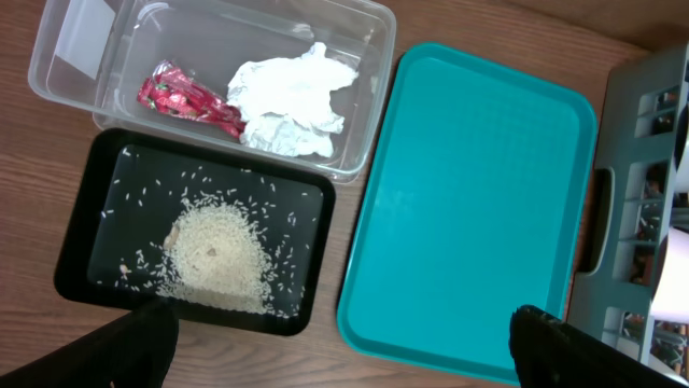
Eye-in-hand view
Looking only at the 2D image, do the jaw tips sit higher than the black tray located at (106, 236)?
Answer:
no
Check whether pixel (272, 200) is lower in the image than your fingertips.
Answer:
no
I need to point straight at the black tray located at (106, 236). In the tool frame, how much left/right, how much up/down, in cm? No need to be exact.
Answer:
28 cm left / 15 cm down
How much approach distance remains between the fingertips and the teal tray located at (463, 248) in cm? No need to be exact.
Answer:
32 cm
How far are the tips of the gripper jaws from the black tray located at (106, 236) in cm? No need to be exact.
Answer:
41 cm
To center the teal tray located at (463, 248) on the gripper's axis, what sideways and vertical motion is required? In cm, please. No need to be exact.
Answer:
16 cm right / 20 cm down
